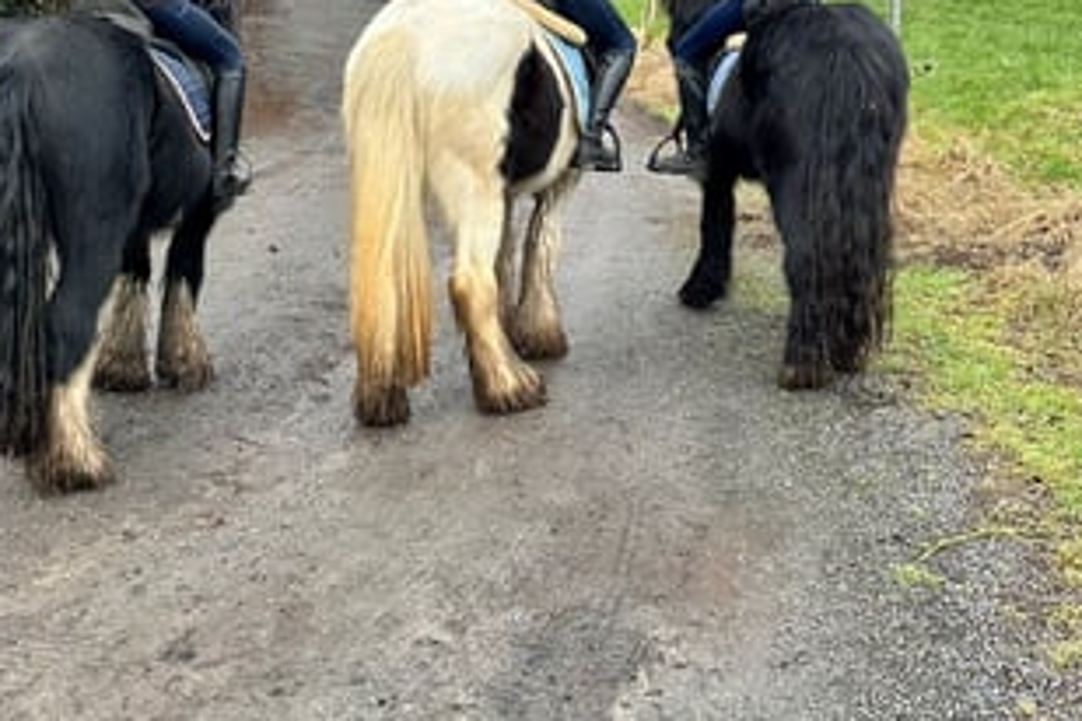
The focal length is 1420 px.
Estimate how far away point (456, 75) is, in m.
4.470
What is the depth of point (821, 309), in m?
4.570
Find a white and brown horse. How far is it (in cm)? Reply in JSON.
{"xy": [463, 169], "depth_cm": 455.6}
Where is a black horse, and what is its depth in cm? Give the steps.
Pixel: (82, 218)
Endpoints: (47, 484), (103, 8)
Size in the image = √((103 − 47)² + (484 − 8)²) = 479 px
True size ≈ 131.1 cm
Depth = focal length × true size / size in the image = 1420 × 131.1 / 479 = 388.6 cm
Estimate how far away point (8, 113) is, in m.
3.735
